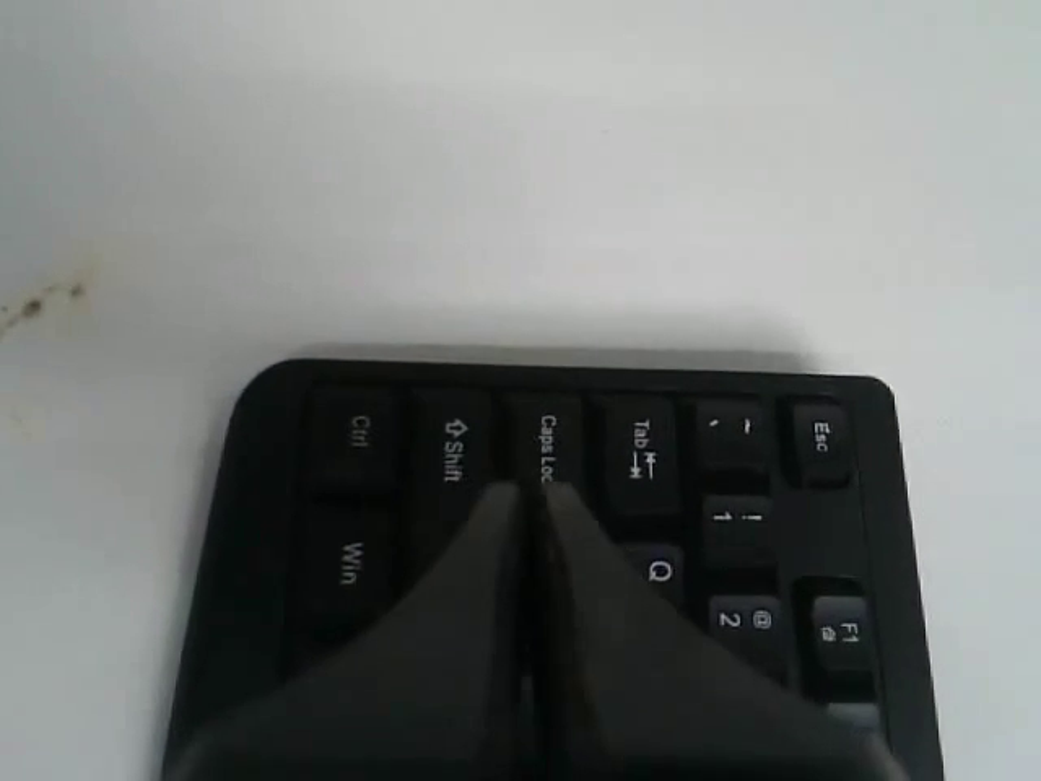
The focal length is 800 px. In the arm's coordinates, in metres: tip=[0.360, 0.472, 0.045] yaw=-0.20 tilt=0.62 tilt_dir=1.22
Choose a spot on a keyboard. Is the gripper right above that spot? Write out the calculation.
Keyboard: at (750, 492)
Spot straight below the gripper: (492, 579)
Offset right in the image ≈ 0.049 m
Offset up in the image ≈ 0.018 m
Image right, in the arm's axes = (cos(yaw), sin(yaw)) = (cos(-0.20), sin(-0.20)) = (0.980, -0.199)
Image up, in the arm's axes = (-sin(yaw), cos(yaw)) = (0.199, 0.980)
Move = offset right × image right + offset up × image up = 0.049 × (0.980, -0.199) + 0.018 × (0.199, 0.980) = (0.052, 0.008) m
Target = tip + move = (0.360, 0.472) + (0.052, 0.008) = (0.412, 0.480) m
Length of the move = √(0.052² + 0.008²) = 0.053 m
Lined up (within 0.02 m)? 0.053 ≥ 0.02, so no
